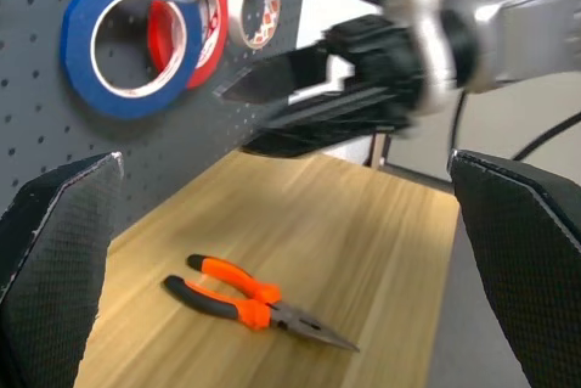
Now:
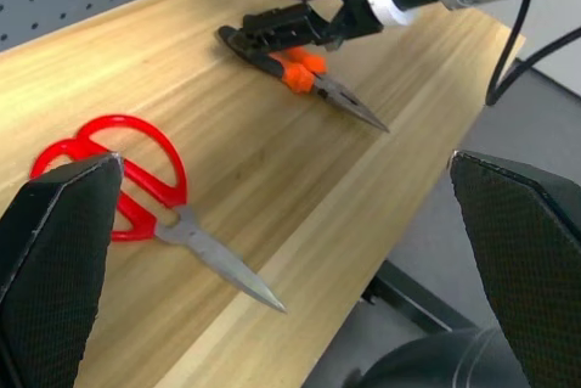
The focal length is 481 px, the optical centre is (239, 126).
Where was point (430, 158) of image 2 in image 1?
[410, 368]
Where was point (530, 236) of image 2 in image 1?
on the gripper
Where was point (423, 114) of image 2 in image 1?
[389, 315]
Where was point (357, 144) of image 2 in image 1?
[332, 375]
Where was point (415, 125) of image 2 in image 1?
[384, 332]
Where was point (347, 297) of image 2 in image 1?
out of view
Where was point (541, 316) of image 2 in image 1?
on the gripper
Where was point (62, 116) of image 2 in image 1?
out of view
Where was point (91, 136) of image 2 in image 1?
out of view
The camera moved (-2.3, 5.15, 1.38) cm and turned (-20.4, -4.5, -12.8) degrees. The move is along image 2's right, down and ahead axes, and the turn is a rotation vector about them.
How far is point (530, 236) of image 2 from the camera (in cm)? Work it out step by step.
Match in image 1: it moves with the camera, so can't triangulate
Depth ~ 7.4 cm
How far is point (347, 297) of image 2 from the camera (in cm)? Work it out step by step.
Match in image 1: out of view, so can't triangulate
Depth ~ 27.9 cm
